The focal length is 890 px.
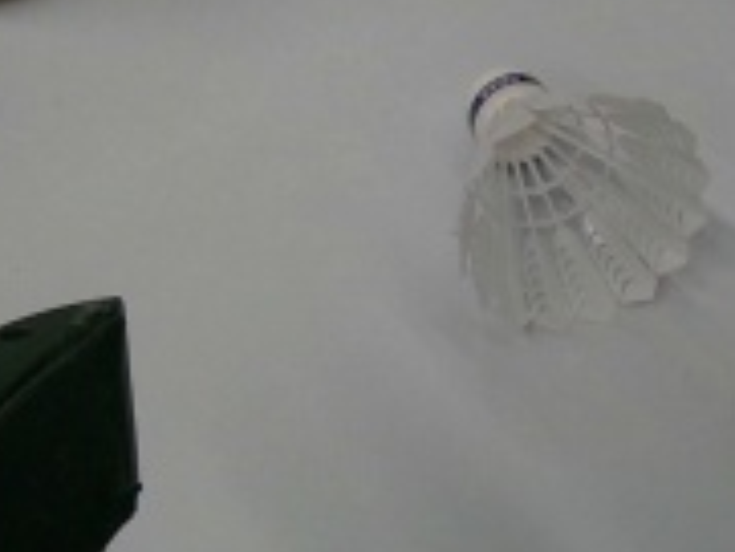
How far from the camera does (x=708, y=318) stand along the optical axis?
21.4 centimetres

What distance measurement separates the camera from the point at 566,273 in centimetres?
23.0

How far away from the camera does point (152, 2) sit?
0.341 m

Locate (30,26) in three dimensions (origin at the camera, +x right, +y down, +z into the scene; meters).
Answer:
(-0.124, -0.093, 0.343)

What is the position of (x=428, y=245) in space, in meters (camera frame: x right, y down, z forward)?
(0.018, -0.008, 0.244)

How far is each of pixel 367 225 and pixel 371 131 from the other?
4.0 cm

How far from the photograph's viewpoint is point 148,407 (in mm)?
230

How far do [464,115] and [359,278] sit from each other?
0.069 metres

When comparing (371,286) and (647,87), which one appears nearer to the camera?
(371,286)

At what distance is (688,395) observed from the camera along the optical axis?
0.202m

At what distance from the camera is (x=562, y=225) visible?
23.8 centimetres

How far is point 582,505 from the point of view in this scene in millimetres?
191

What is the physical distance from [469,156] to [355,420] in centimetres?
9.2

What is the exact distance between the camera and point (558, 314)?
22.3 cm

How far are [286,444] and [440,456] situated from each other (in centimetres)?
3.8

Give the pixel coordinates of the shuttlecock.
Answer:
[570,188]

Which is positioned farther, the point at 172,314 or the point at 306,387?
the point at 172,314

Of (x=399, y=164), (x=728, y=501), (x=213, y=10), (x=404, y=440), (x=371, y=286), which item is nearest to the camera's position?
(x=728, y=501)
